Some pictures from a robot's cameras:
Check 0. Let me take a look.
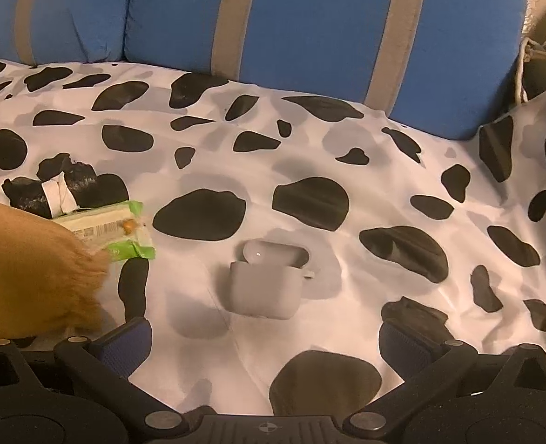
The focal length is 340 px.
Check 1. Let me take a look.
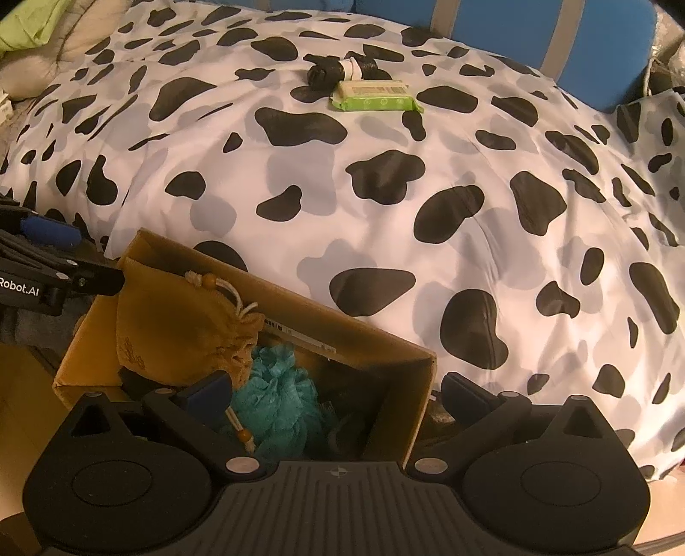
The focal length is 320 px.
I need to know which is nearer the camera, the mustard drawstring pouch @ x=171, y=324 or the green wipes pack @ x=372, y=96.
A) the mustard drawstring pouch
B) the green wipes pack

A

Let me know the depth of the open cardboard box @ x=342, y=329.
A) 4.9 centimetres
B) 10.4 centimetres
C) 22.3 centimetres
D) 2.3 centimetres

C

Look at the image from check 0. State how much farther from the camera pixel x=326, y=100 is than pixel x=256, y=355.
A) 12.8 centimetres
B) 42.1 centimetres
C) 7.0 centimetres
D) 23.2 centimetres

D

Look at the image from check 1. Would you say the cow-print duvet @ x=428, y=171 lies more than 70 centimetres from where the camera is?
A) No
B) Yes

A

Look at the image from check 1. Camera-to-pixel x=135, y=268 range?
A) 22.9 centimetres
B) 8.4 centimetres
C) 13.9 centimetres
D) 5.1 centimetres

A

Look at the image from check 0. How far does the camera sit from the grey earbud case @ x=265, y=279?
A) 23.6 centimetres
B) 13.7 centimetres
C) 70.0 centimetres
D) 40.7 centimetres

A

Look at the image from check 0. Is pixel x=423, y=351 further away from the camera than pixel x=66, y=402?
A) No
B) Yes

B

